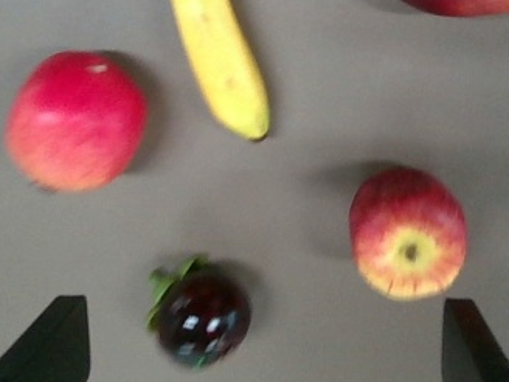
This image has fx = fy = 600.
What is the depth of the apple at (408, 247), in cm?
34.6
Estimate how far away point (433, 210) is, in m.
0.33
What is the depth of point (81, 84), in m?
0.33
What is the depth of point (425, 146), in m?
0.38
